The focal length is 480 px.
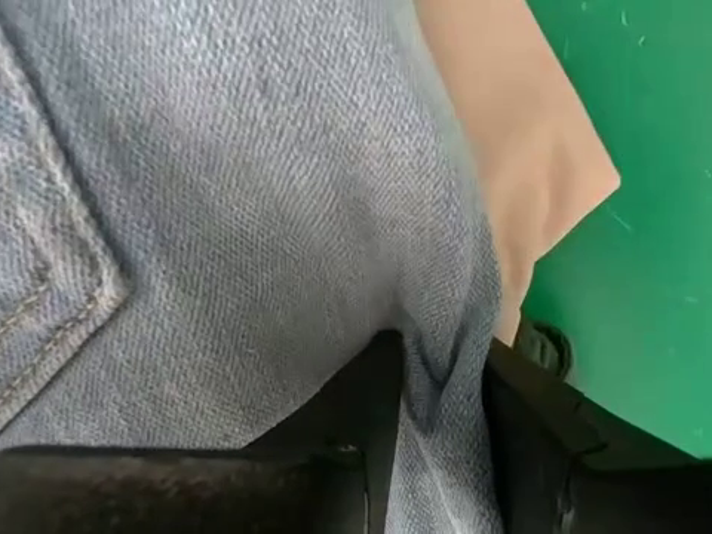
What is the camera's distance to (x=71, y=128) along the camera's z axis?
3.38 inches

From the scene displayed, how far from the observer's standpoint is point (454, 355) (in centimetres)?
9.0

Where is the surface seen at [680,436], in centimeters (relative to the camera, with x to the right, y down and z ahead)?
(11.2, 5.9, 15.9)

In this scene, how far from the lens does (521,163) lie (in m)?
0.11

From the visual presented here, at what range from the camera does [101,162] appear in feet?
0.29

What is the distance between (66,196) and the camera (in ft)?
0.29

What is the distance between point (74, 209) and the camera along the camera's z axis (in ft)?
0.29

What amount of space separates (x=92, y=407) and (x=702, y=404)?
179mm

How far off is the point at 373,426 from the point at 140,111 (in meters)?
0.07

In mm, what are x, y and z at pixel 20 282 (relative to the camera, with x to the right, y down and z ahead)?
(-63, 3, 92)

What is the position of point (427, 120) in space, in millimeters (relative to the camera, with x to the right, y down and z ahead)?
(13, -27, 87)

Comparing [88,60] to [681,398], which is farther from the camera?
[681,398]

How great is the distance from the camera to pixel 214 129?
0.290 ft

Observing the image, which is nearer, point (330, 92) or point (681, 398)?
point (330, 92)

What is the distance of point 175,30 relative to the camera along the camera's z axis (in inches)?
3.28

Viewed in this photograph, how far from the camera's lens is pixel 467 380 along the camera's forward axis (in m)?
0.09

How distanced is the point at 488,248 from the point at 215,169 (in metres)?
0.05

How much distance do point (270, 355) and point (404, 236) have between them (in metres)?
0.04

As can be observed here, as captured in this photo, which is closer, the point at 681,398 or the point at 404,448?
the point at 404,448
